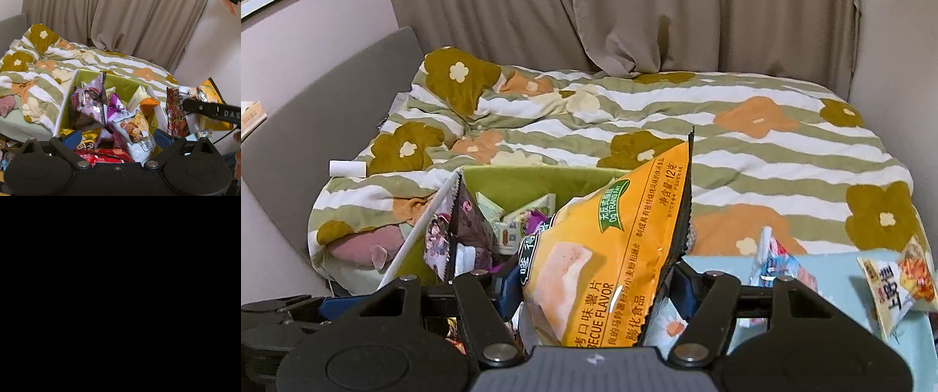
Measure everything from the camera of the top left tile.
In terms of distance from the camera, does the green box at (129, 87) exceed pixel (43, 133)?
no

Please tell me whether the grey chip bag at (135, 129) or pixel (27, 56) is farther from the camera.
My answer is pixel (27, 56).

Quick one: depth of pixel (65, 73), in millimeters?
Maybe 725 millimeters.

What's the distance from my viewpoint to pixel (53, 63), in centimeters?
Pixel (53, 63) sits about 78.3 centimeters away.

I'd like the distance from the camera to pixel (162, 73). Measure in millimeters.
Around 1214 millimeters.

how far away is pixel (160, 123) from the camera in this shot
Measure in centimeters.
29.7 centimeters or so.

